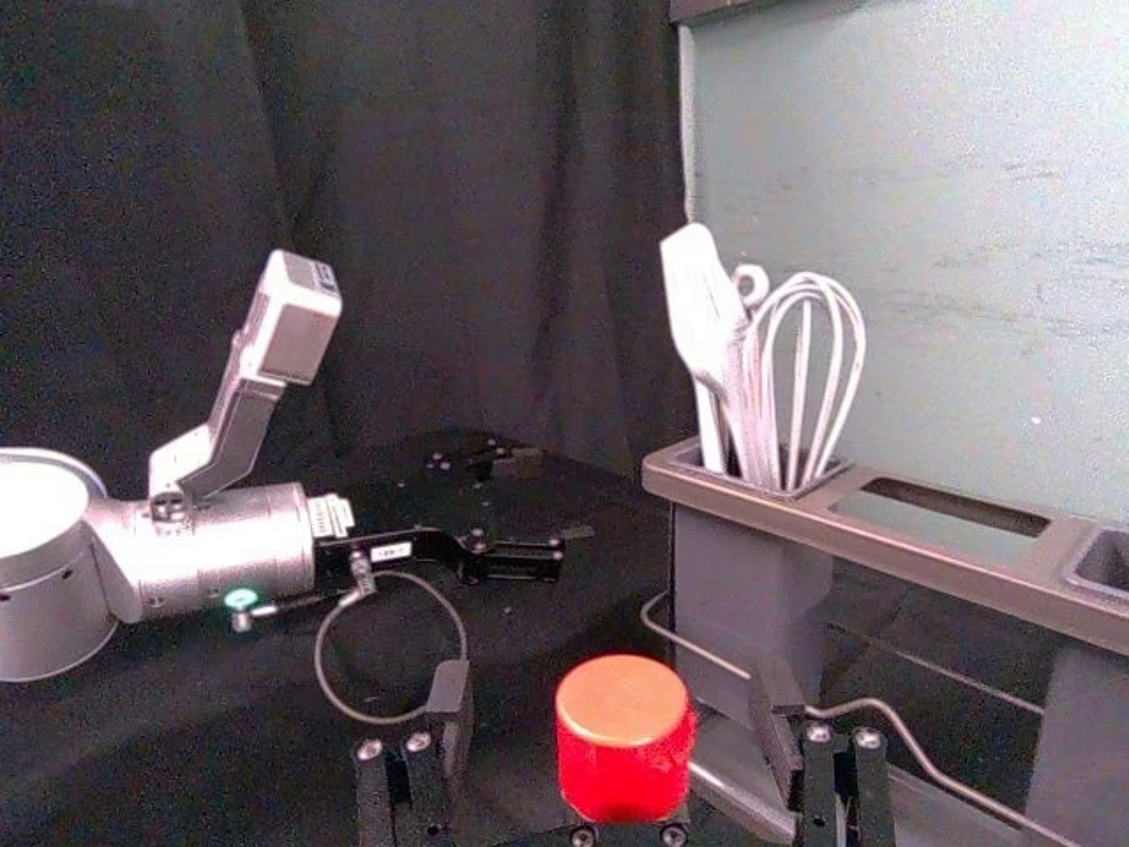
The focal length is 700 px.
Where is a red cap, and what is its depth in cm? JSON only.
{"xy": [625, 715], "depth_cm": 14.6}
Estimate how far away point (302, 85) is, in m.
0.71
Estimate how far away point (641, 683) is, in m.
0.16
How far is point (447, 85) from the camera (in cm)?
78.1
